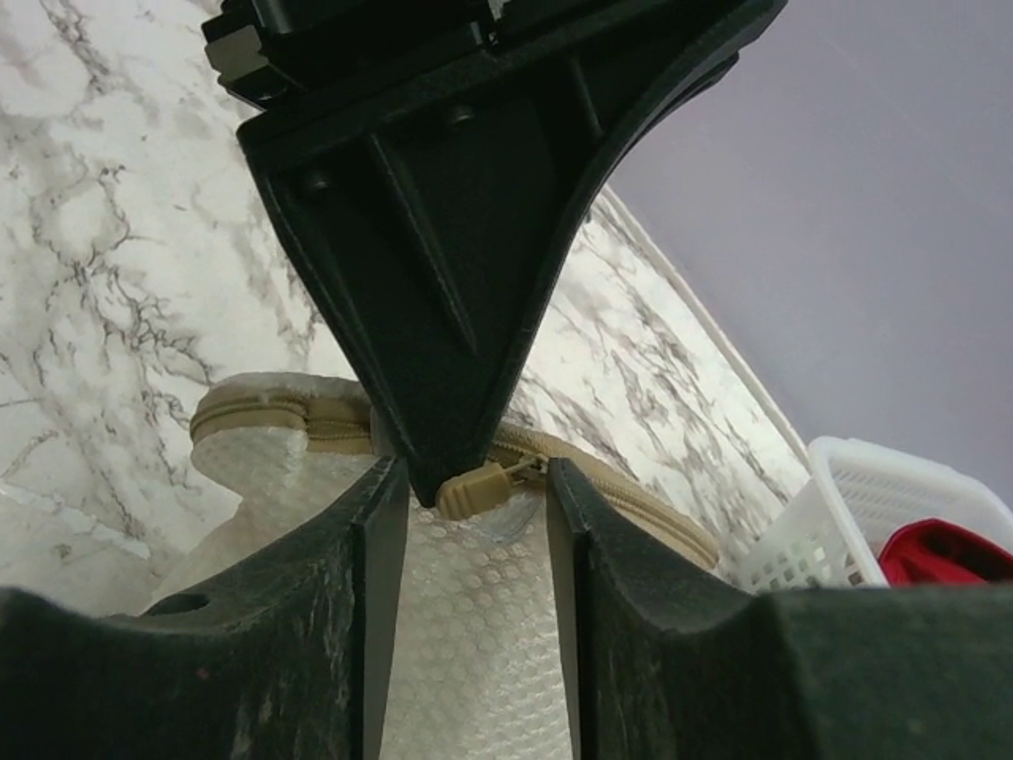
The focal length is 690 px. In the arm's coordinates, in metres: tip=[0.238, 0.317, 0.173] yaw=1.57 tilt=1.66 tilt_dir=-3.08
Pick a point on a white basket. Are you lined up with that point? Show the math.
White basket: at (879, 490)
Spot straight below the gripper: (473, 469)
Gap right in the image ≈ 0.348 m
Gap up in the image ≈ 0.176 m, after correcting for the viewing angle (in raw pixels, the point is below the landing spot)
Image right, in the arm's axes = (cos(yaw), sin(yaw)) = (cos(1.57), sin(1.57)) = (0.001, 1.000)
Image up, in the arm's axes = (-sin(yaw), cos(yaw)) = (-1.000, 0.001)
Move = gap right × image right + gap up × image up = 0.348 × (0.001, 1.000) + 0.176 × (-1.000, 0.001) = (-0.176, 0.348) m
Target = tip + move = (0.238, 0.317) + (-0.176, 0.348) = (0.062, 0.665) m
Length of the move = √((-0.176)² + 0.348²) = 0.390 m
Lined up (within 0.02 m)? 0.390 ≥ 0.02, so no
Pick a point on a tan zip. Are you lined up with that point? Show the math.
Tan zip: at (236, 407)
Spot straight below the gripper: (473, 469)
Gap right in the image ≈ -0.047 m
Gap up in the image ≈ 0.022 m
Image right, in the arm's axes = (cos(yaw), sin(yaw)) = (cos(1.57), sin(1.57)) = (0.001, 1.000)
Image up, in the arm's axes = (-sin(yaw), cos(yaw)) = (-1.000, 0.001)
Move = gap right × image right + gap up × image up = -0.047 × (0.001, 1.000) + 0.022 × (-1.000, 0.001) = (-0.022, -0.047) m
Target = tip + move = (0.238, 0.317) + (-0.022, -0.047) = (0.216, 0.270) m
Length of the move = √((-0.022)² + (-0.047)²) = 0.052 m
Lined up (within 0.02 m)? 0.052 ≥ 0.02, so no
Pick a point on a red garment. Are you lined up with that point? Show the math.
Red garment: at (936, 553)
Spot straight below the gripper: (473, 469)
Gap right in the image ≈ 0.341 m
Gap up in the image ≈ 0.117 m, after correcting for the viewing angle (in raw pixels, the point is below the landing spot)
Image right, in the arm's axes = (cos(yaw), sin(yaw)) = (cos(1.57), sin(1.57)) = (0.001, 1.000)
Image up, in the arm's axes = (-sin(yaw), cos(yaw)) = (-1.000, 0.001)
Move = gap right × image right + gap up × image up = 0.341 × (0.001, 1.000) + 0.117 × (-1.000, 0.001) = (-0.117, 0.341) m
Target = tip + move = (0.238, 0.317) + (-0.117, 0.341) = (0.121, 0.658) m
Length of the move = √((-0.117)² + 0.341²) = 0.361 m
Lined up (within 0.02 m)? 0.361 ≥ 0.02, so no
